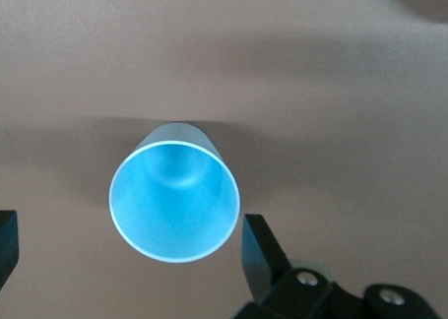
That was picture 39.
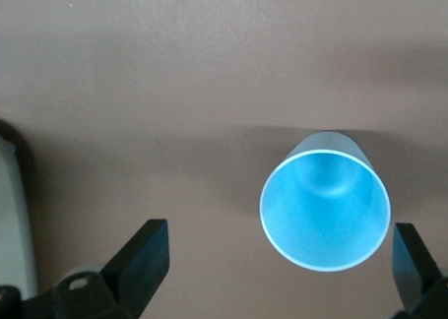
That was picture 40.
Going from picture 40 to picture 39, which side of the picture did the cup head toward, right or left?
left
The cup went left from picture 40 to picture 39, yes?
yes
